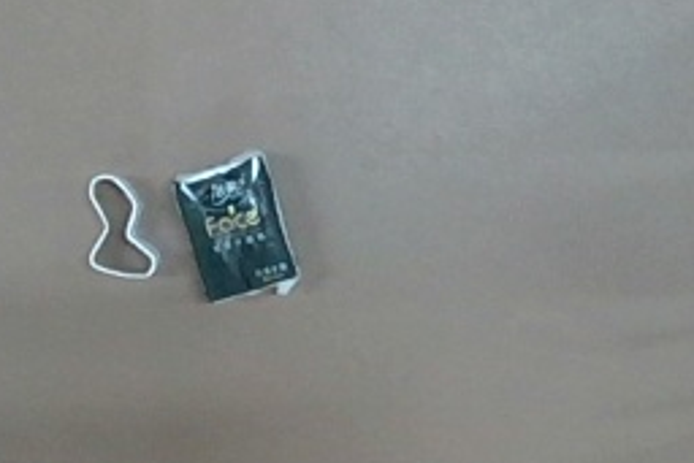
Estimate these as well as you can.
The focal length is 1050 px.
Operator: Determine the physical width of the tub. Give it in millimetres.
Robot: Not in frame.
